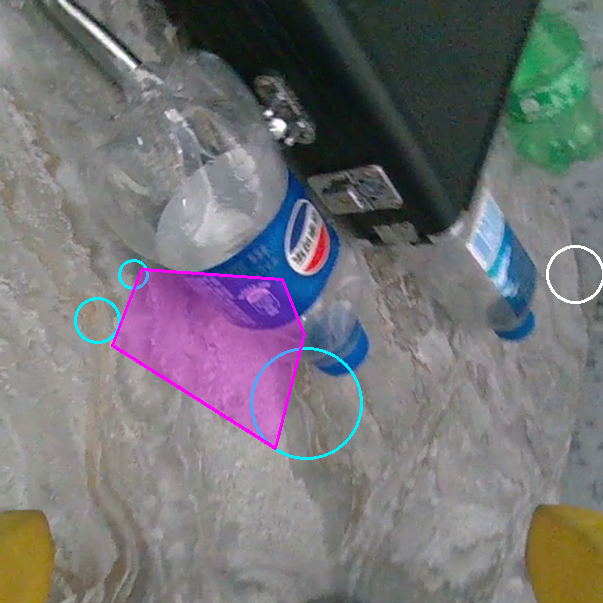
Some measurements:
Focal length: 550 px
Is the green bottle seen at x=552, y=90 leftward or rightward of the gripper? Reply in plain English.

Right, no doubt.

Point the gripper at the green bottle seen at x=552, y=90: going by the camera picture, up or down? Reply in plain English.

The answer is up.

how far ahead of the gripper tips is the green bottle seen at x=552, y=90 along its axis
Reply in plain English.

Close to 36.2 cm.

